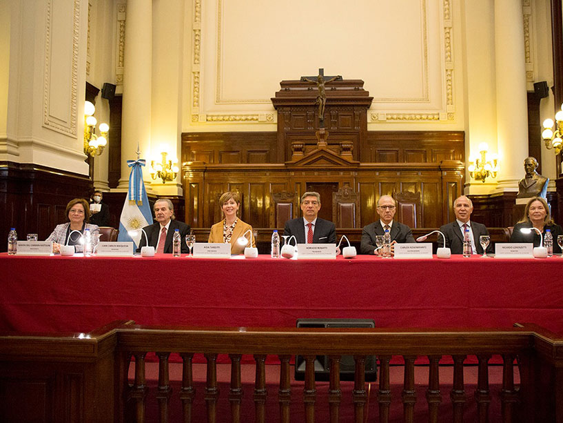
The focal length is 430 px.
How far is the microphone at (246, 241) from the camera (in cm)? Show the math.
Opposite edges: (248, 230), (255, 258)
Actual size across the view ≈ 19.5 cm
Apparent size = √((255 - 248)² + (258 - 230)²) = 29 px
Depth = focal length · actual size / apparent size = 430 · 19.5 / 29 = 289.1 cm
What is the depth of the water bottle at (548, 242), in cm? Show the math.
Opposite edges: (548, 229), (548, 256)
Actual size across the view ≈ 20.3 cm
Apparent size = 256 - 229 = 27 px
Depth = focal length · actual size / apparent size = 430 · 20.3 / 27 = 323.3 cm
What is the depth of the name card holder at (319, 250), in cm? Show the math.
Opposite edges: (297, 251), (336, 251)
Actual size across the view ≈ 26.0 cm
Apparent size = 336 - 297 = 39 px
Depth = focal length · actual size / apparent size = 430 · 26.0 / 39 = 286.7 cm
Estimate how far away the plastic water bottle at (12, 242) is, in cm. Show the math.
Opposite edges: (13, 227), (11, 254)
Actual size across the view ≈ 19.4 cm
Apparent size = √((13 - 11)² + (254 - 227)²) = 27 px
Depth = focal length · actual size / apparent size = 430 · 19.4 / 27 = 309.0 cm
